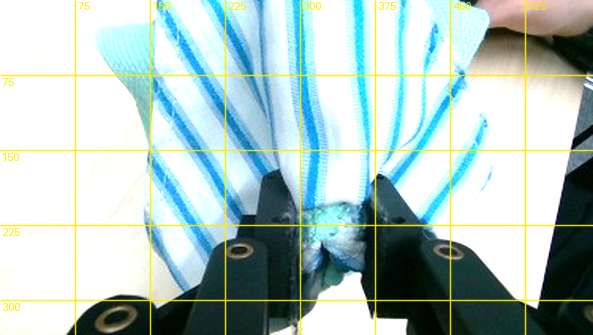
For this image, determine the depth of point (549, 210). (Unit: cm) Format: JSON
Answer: {"result_cm": 26.9}
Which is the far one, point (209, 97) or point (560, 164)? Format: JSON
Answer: {"result": "point (560, 164)"}
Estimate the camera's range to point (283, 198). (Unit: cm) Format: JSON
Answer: {"result_cm": 8.8}
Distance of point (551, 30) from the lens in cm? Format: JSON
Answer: {"result_cm": 28.6}
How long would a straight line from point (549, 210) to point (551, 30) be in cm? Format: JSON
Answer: {"result_cm": 14.8}
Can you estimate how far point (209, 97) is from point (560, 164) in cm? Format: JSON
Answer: {"result_cm": 30.6}
